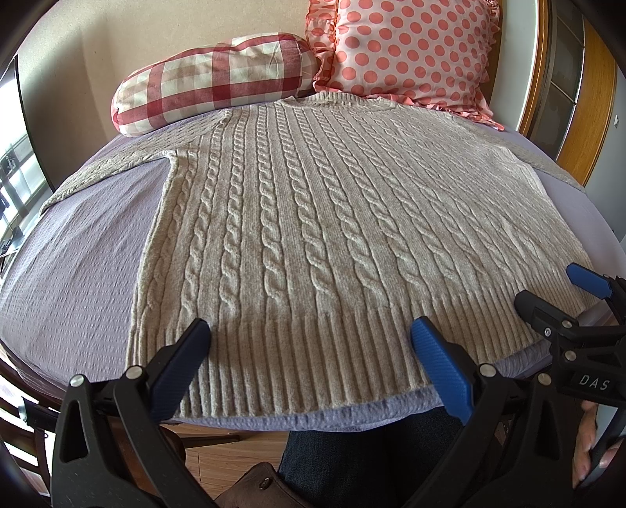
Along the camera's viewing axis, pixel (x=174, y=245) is 6 inches out.
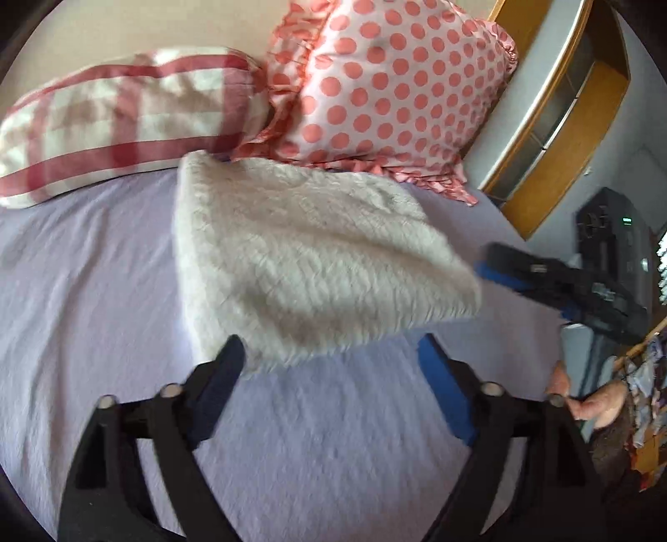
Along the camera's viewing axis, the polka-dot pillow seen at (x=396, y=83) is 12 inches out.
